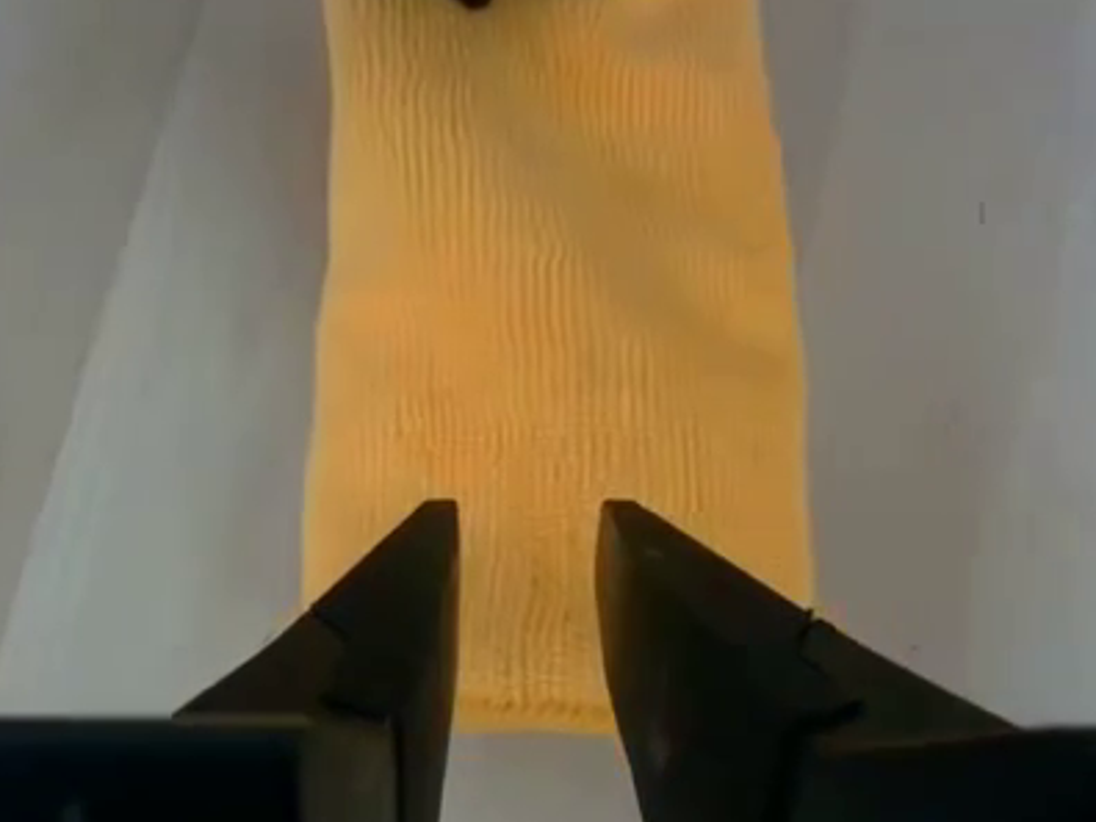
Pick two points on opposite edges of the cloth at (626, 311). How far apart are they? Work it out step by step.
Physical span ≈ 8.3 cm
Endpoints: (322, 311), (792, 311)
Span in pixels = 792 − 322 = 470 px
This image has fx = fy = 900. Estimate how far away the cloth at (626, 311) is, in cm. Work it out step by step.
Depth = focal length × physical span ÷ span in pixels = 900 × 8.3 ÷ 470 = 15.9 cm
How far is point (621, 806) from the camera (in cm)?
17.5
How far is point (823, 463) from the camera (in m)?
0.182
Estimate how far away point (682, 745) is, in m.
0.077
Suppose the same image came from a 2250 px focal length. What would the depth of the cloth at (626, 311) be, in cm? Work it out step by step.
Depth = focal length × physical span ÷ span in pixels = 2250 × 8.3 ÷ 470 = 39.7 cm
